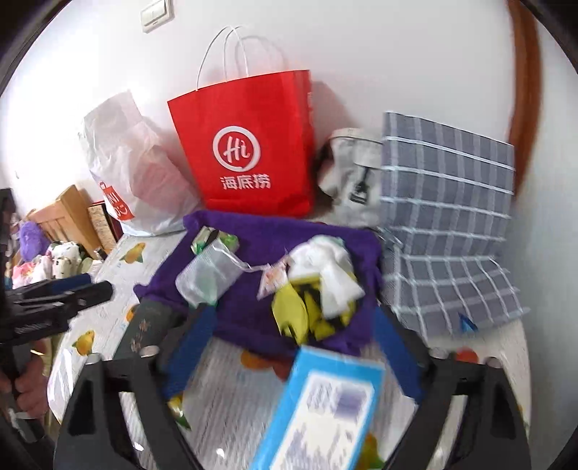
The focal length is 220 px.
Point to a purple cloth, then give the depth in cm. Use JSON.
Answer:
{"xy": [252, 310], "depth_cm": 29.9}

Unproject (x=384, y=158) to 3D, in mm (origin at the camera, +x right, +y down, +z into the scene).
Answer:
(125, -120, 272)

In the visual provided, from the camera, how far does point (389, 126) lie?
10.02 inches

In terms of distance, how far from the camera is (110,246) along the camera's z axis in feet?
2.32

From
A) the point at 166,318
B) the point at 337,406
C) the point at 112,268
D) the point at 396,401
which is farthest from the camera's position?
the point at 112,268

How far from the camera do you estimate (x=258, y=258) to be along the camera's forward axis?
0.37 meters

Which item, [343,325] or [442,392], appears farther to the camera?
[343,325]

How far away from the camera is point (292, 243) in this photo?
37.4 centimetres

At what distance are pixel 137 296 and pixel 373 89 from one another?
554mm

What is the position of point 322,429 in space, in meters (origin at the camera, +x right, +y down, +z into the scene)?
(0.026, 0.163, 0.146)

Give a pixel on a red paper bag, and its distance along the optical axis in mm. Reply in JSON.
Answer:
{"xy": [249, 144], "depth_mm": 328}

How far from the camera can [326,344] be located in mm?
219

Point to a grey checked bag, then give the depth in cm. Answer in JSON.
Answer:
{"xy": [448, 216], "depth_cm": 27.6}

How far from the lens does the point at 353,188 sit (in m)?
0.36

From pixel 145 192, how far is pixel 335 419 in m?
0.46

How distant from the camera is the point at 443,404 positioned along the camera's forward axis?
0.04m

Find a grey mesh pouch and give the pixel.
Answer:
(207, 274)

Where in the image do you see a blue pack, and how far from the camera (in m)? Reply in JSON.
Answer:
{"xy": [325, 408], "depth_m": 0.160}

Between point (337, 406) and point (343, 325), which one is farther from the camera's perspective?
point (343, 325)

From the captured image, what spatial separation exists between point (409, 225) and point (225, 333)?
0.951 ft

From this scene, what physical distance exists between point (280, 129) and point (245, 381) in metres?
0.35

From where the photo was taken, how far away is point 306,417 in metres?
0.16
